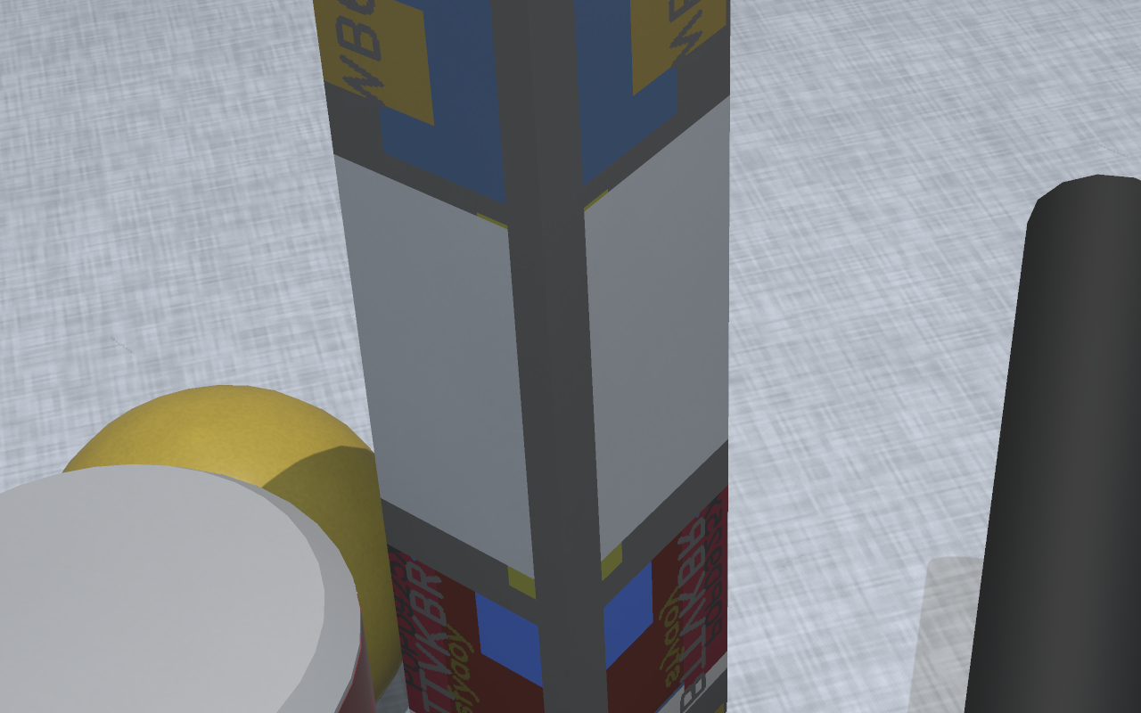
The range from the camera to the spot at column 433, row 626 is 370 millimetres.
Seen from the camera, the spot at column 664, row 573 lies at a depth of 365 millimetres.
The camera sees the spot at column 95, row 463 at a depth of 374 millimetres.
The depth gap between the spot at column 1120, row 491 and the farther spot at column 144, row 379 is 236 millimetres.
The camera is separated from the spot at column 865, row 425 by 471 millimetres.
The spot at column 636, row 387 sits 332 millimetres from the camera.
